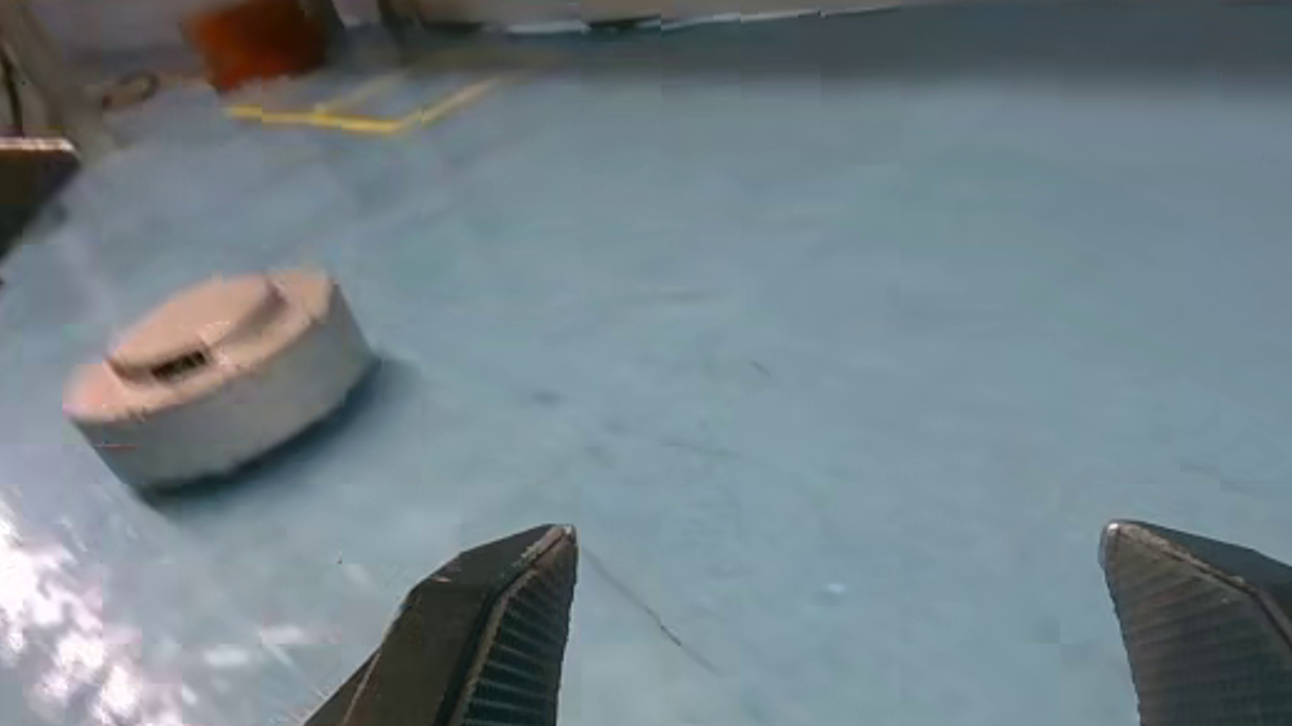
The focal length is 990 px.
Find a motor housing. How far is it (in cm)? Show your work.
Location: (218, 372)
Edge pixels: (90, 444), (347, 307)
Size in pixels = √((347 - 90)² + (444 - 307)²) = 291 px
Actual size ≈ 9.3 cm
Distance = focal length × actual size / size in pixels = 990 × 9.3 / 291 = 31.6 cm
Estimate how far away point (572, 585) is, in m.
0.10
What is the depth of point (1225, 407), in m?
0.24
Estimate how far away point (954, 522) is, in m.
0.23
